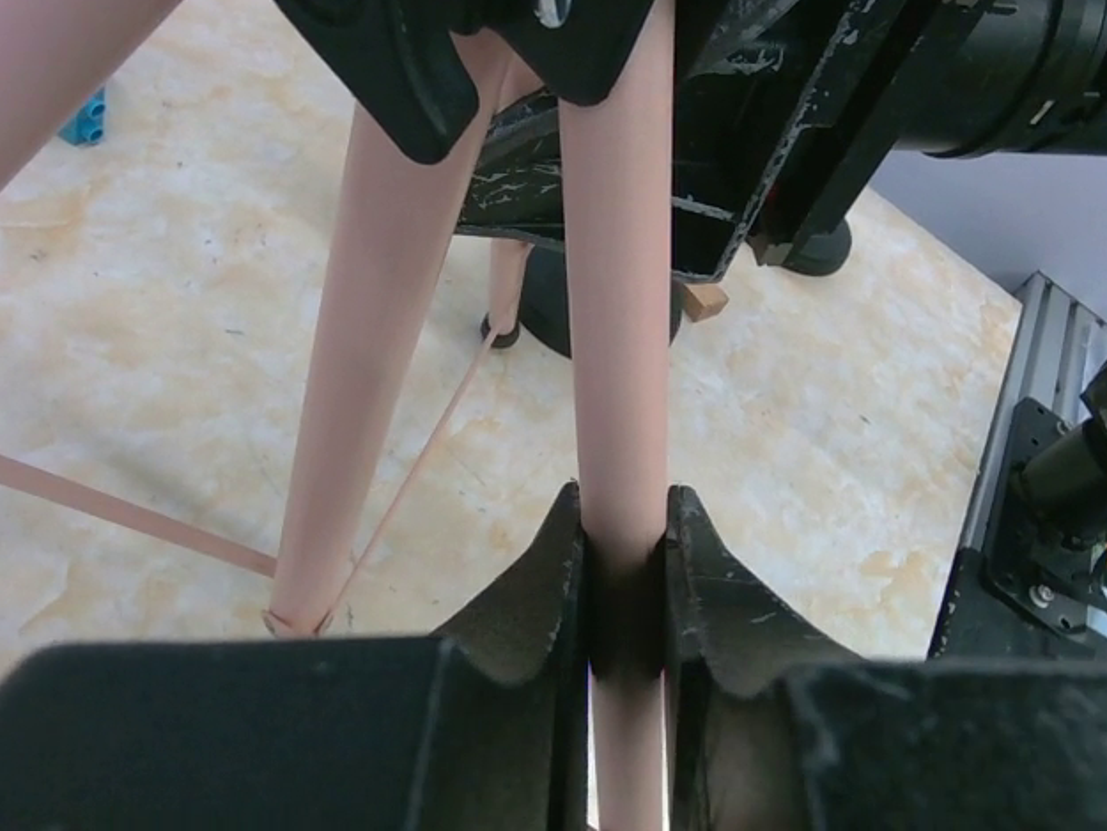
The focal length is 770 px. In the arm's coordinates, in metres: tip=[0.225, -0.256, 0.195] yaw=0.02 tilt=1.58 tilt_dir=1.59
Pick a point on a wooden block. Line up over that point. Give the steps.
Wooden block: at (705, 307)
Going straight down, the gripper lands at: (449, 762)
Gap right in the picture ≈ 0.114 m
Gap up in the picture ≈ 0.275 m
Picture right, in the arm's axes = (cos(yaw), sin(yaw)) = (cos(0.02), sin(0.02)) = (1.000, 0.020)
Picture up, in the arm's axes = (-sin(yaw), cos(yaw)) = (-0.020, 1.000)
Move = gap right × picture right + gap up × picture up = 0.114 × (1.000, 0.020) + 0.275 × (-0.020, 1.000) = (0.108, 0.277) m
Target = tip + move = (0.225, -0.256) + (0.108, 0.277) = (0.333, 0.021) m
Length of the move = √(0.108² + 0.277²) = 0.297 m
Lined up already (within 0.02 m)? 0.297 ≥ 0.02, so no
